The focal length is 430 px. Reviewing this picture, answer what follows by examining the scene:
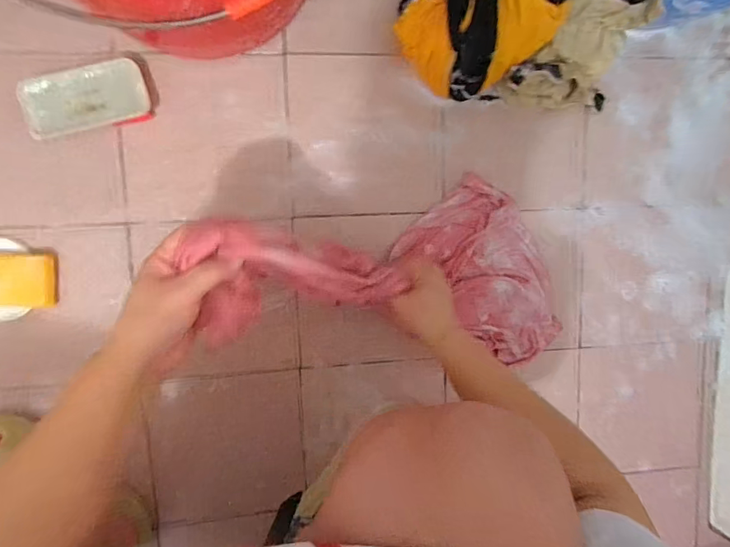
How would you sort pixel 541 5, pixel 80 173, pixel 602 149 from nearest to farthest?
pixel 541 5
pixel 80 173
pixel 602 149

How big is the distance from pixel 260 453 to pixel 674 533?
0.650 metres

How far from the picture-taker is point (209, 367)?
22.50 inches

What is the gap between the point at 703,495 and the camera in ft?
2.219

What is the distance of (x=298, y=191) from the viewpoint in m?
0.556

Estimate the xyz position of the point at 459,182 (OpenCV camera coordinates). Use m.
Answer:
(0.126, -0.122, 0.575)

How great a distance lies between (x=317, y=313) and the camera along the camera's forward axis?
1.875ft

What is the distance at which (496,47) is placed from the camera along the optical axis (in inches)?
18.66

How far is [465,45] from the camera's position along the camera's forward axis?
0.485 m

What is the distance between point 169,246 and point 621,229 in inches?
22.80

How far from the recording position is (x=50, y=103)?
482 millimetres

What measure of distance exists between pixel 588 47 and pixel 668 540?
72.8 cm

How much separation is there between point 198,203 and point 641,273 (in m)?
0.615

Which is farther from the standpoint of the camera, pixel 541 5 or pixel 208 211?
pixel 208 211

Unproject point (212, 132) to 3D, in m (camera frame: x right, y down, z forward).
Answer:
(-0.191, -0.176, 0.538)

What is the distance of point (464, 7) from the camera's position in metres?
0.468

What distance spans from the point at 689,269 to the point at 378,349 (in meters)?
0.463

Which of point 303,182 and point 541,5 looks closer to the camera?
point 541,5

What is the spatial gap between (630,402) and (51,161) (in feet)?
2.804

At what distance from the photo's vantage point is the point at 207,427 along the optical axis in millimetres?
583

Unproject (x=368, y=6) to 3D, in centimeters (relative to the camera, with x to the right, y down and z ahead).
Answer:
(0.4, -32.8, 52.8)

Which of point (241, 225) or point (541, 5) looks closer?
point (241, 225)

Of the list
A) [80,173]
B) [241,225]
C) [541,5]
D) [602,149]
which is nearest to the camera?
[241,225]
